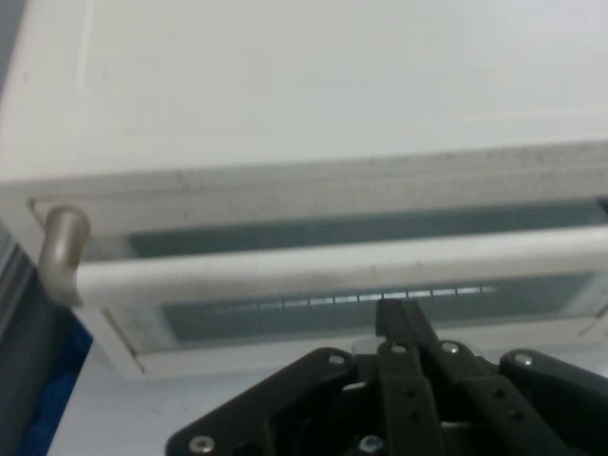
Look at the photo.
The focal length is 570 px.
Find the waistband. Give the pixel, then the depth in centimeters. I don't see the waistband anywhere in the frame.
At which pixel can you see the cream toaster oven, and how far away, in centimeters? (285, 115), 29.5 cm
